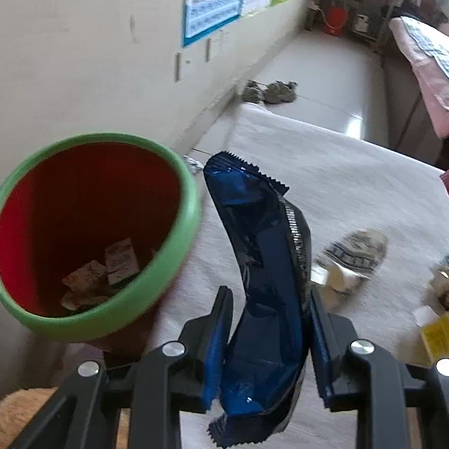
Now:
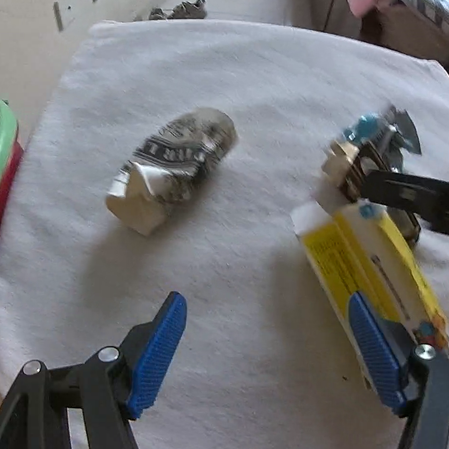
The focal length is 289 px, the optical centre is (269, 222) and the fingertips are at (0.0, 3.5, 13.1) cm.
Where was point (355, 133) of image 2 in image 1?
out of view
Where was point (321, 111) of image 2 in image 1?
[427, 236]
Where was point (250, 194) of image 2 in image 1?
[386, 294]
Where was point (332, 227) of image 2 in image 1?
[439, 323]
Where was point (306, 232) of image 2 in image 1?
[424, 325]
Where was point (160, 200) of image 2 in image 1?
[345, 292]
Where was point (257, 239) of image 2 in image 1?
[389, 326]
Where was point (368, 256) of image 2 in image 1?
out of view
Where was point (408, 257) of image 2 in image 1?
out of view
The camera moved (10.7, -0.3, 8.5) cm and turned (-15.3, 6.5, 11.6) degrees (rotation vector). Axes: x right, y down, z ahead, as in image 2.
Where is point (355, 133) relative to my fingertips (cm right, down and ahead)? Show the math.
Same point in image 1: out of view, so can't triangulate
Depth ≈ 21.8 cm
Right of the camera ≈ 6.9 cm
Down from the camera ≈ -7.2 cm
From the fingertips = (right, down, depth) - fingertips = (6.9, -7.2, 21.8) - (0.0, 3.5, 13.1) = (6.9, -10.7, 8.7) cm
Between the fingers? no
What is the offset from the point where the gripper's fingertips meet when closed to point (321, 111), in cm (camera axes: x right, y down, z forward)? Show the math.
Same point in image 1: (427, 236)
Lens distortion: too large to triangulate
Depth ≈ 25.7 cm
Right of the camera ≈ 4.9 cm
Down from the camera ≈ -10.6 cm
From the fingertips = (right, down, depth) - fingertips = (4.9, -10.6, 25.7) - (0.0, 3.5, 13.1) = (4.9, -14.1, 12.6) cm
Between the fingers? no
